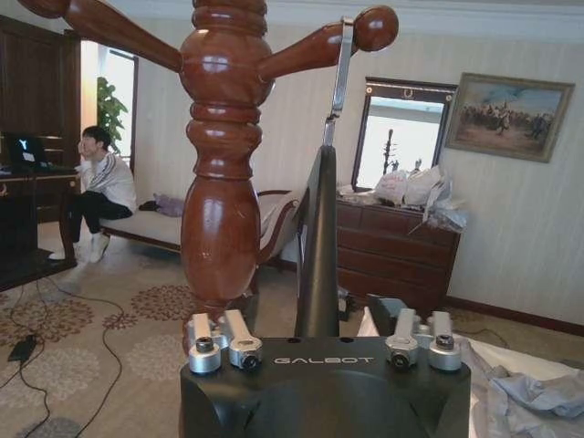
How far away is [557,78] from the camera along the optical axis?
2.77 meters

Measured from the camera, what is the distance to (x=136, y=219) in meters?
3.27

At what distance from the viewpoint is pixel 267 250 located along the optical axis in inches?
112.76

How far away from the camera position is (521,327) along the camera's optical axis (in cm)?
306.0

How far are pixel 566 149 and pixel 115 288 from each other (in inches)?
145.83

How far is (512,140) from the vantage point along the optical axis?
2.92 m

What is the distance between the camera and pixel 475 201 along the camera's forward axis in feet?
10.13

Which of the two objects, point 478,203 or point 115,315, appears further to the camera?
point 478,203

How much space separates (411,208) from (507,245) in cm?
99.9

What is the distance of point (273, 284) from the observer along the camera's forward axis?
3272 millimetres

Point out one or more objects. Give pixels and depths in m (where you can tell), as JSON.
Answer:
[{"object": "black triangular coat hanger", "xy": [319, 247]}, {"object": "reddish-brown turned wooden post", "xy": [220, 174], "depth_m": 0.336}]

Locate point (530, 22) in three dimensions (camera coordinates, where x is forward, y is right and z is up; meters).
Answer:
(2.747, 1.818, 1.547)

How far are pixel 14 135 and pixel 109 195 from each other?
79.9cm

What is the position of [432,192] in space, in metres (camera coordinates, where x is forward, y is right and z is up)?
(2.707, 1.046, 0.228)

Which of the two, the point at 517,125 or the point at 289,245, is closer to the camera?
the point at 517,125

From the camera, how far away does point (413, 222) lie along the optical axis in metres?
2.79

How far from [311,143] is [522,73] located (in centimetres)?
178.8

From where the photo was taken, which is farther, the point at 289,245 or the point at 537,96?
the point at 289,245
